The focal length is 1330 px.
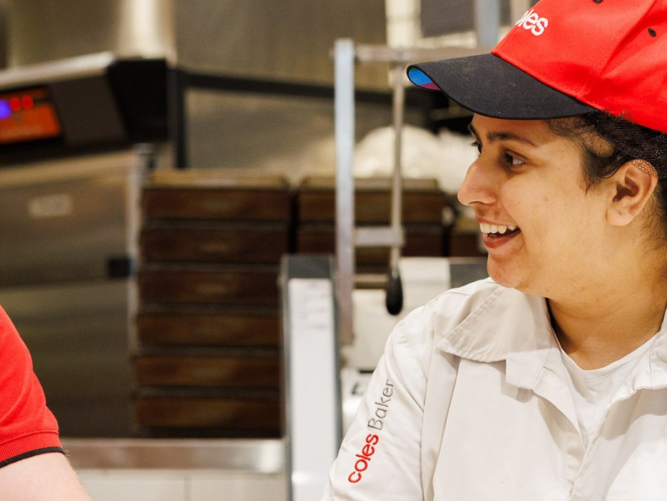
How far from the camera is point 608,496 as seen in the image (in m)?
1.51

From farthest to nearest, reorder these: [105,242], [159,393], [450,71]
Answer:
[105,242] → [159,393] → [450,71]

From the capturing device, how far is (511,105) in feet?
4.74

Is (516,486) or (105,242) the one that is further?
(105,242)

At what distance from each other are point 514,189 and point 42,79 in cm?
381

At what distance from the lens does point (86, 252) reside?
4.99 m

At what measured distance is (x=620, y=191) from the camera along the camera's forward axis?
1532mm

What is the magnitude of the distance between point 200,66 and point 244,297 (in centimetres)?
131

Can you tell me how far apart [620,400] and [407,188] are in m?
2.62

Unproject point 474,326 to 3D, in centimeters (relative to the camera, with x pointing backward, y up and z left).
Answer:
(-166, -9, -17)

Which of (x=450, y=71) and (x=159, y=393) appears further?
(x=159, y=393)

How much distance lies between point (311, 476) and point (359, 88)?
283cm

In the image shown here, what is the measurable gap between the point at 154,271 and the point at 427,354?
96.9 inches

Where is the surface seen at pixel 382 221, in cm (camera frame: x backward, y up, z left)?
(-416, 9, -15)

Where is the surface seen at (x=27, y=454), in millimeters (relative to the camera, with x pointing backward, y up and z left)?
(-1664, -259, 388)

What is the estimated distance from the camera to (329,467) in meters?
3.03

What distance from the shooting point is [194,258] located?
13.5ft

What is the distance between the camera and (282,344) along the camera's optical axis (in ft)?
12.7

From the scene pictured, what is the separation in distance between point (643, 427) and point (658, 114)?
35 centimetres

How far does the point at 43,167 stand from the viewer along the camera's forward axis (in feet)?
16.9

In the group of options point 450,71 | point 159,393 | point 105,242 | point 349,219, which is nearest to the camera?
point 450,71

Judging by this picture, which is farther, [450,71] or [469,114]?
[469,114]

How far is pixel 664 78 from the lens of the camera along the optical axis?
1465mm
